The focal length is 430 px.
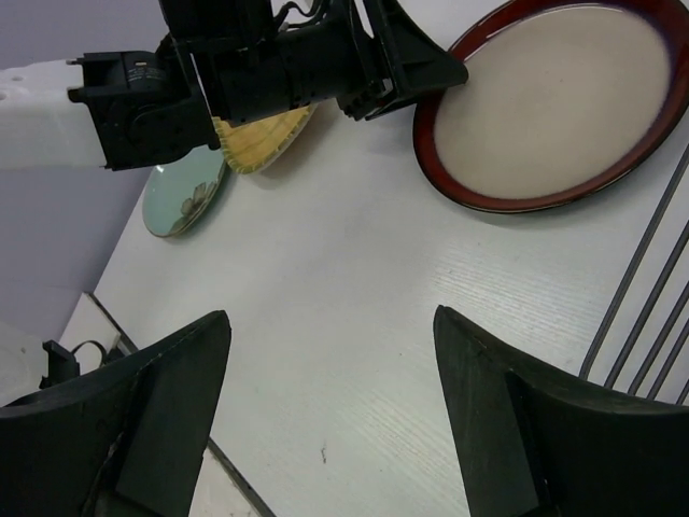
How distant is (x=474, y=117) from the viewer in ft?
1.21

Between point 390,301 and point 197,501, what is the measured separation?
291 millimetres

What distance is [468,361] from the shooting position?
0.356 ft

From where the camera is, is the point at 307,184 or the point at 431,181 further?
the point at 307,184

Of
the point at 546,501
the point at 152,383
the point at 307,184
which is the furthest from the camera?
the point at 307,184

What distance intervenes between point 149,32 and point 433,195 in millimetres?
601

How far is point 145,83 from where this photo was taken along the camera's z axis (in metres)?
0.27

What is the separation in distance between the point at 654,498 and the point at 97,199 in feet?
2.69

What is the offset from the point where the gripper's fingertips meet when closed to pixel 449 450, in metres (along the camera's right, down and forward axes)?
(0.078, 0.115, 0.152)

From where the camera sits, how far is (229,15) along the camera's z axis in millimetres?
261

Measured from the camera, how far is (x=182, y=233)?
610mm

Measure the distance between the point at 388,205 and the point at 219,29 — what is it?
0.20 m

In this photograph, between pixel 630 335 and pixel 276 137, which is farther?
pixel 276 137

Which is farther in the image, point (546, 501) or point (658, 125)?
point (658, 125)

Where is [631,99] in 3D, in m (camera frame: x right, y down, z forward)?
(0.198, -0.113, 0.292)

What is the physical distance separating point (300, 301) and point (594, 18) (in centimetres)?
34.7

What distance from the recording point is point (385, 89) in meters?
0.32

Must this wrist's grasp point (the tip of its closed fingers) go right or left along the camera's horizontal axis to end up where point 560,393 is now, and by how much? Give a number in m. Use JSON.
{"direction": "right", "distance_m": 0.042}

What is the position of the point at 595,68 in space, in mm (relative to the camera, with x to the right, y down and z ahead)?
(187, -145, 316)

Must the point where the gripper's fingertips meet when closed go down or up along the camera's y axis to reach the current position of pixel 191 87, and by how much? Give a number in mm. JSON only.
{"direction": "up", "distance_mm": 132}

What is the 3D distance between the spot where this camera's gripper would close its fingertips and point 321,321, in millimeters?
262

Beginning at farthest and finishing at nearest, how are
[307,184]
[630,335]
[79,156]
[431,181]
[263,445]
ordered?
[307,184] > [263,445] > [431,181] > [79,156] > [630,335]

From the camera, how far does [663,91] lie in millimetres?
280

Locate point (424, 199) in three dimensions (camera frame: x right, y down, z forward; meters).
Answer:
(0.069, -0.055, 0.377)

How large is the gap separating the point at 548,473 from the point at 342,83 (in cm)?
31.6

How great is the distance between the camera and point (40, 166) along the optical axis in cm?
27.9

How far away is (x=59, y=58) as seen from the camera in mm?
623
